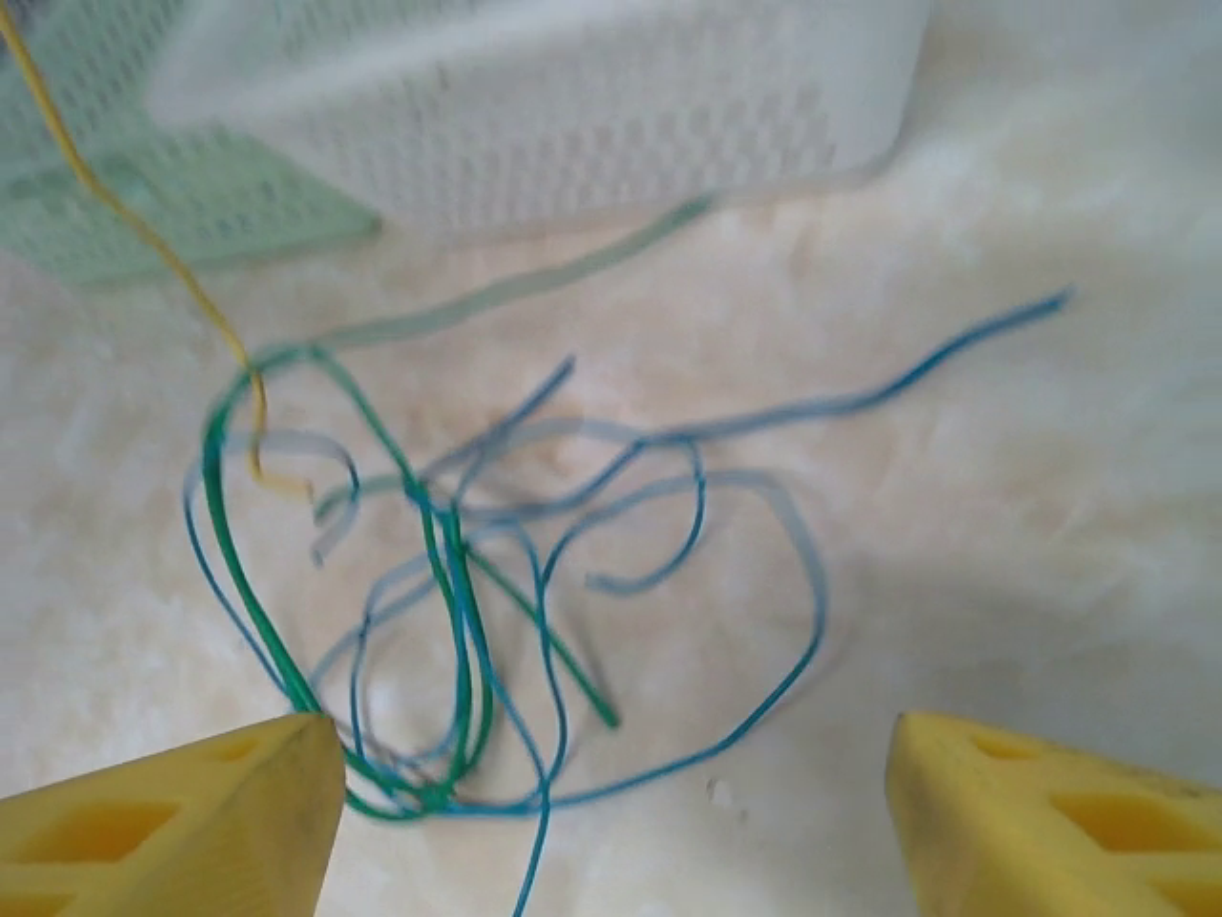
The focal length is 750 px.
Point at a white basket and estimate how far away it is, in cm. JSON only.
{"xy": [464, 115], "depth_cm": 22.3}
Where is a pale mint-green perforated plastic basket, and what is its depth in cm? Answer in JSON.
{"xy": [222, 199], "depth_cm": 32.8}
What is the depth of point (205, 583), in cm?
28.2
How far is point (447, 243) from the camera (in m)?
0.317
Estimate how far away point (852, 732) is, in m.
0.173
